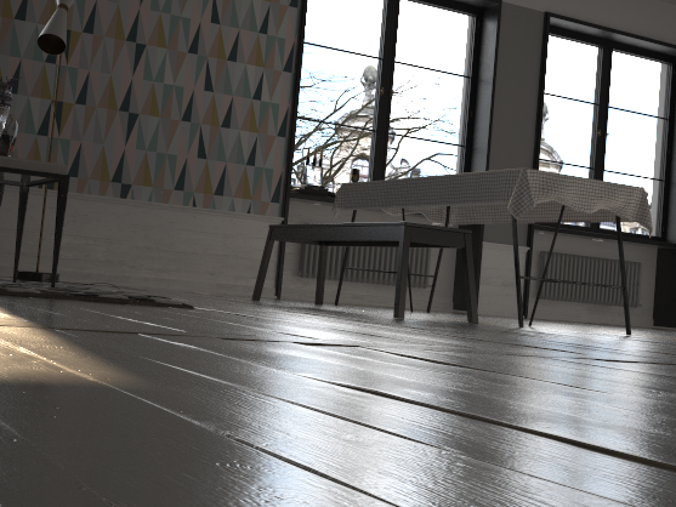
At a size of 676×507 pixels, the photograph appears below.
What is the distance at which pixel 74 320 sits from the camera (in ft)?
7.49

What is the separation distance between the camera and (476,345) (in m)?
2.79

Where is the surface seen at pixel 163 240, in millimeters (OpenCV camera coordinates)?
(-1218, -91, 7518)

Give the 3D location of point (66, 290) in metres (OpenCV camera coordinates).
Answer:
(-0.97, 0.13, 3.87)

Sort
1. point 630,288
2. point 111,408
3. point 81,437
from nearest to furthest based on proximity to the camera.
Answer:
1. point 81,437
2. point 111,408
3. point 630,288

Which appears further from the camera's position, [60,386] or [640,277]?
[640,277]

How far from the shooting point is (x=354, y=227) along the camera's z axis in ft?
18.1

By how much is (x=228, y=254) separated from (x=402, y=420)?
6.80m

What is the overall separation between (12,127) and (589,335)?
274cm

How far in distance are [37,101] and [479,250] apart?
370 cm

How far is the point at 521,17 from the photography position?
9.00 metres

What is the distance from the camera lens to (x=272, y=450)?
2.49 feet

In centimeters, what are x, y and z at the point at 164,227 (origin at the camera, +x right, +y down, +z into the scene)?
(-121, -18, 752)

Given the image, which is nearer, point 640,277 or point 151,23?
point 151,23

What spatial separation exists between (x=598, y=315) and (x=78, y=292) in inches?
271

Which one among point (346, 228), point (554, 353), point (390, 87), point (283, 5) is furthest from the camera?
point (390, 87)

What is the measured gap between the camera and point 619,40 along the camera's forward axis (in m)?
9.70

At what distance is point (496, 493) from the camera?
67cm

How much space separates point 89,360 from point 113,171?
614 cm

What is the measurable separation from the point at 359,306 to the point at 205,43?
2.18m

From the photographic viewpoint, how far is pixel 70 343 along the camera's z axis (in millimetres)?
1615

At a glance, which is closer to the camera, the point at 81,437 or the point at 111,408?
the point at 81,437

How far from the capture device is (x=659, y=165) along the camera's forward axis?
33.7ft
